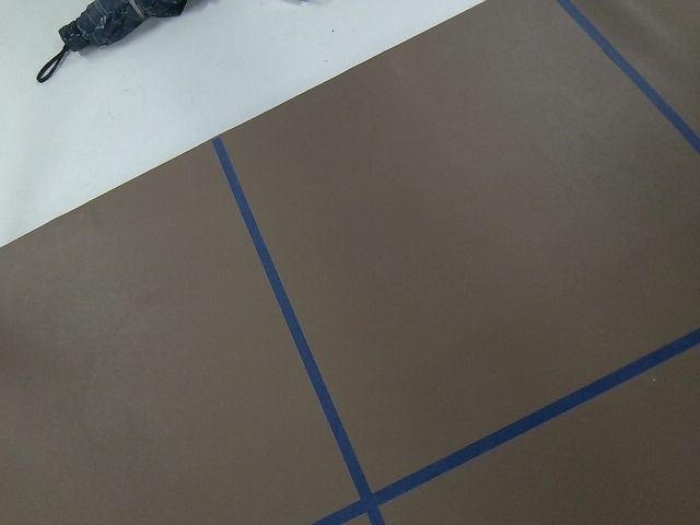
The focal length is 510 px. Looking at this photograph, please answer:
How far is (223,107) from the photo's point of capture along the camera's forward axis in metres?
0.703

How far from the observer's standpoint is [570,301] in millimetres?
429

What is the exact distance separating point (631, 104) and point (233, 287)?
41.8 centimetres

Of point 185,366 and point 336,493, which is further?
point 185,366

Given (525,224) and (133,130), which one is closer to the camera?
(525,224)

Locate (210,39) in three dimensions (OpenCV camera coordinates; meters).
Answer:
(-0.208, -0.335, 0.754)

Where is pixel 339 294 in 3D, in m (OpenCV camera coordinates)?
(-0.010, 0.027, 0.468)

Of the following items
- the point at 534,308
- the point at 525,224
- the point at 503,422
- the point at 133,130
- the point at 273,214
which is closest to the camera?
the point at 503,422

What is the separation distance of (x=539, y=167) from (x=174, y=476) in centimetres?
42.9

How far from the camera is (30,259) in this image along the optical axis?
1.791ft

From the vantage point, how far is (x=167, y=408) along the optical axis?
0.459 meters

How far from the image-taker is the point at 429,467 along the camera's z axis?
0.403 meters

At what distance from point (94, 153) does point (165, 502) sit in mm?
499

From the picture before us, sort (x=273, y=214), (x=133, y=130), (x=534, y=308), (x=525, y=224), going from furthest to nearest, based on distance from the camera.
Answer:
1. (x=133, y=130)
2. (x=273, y=214)
3. (x=525, y=224)
4. (x=534, y=308)

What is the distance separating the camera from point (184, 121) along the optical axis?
0.706 metres

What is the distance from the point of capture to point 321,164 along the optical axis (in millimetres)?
521

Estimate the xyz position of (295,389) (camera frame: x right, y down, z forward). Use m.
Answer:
(-0.048, 0.109, 0.444)

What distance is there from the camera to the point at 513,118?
0.500m

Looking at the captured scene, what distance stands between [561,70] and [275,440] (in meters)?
0.448

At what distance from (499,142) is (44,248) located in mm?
488

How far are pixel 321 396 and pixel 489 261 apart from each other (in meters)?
0.190

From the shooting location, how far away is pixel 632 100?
484 mm

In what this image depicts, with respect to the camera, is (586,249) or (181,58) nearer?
(586,249)
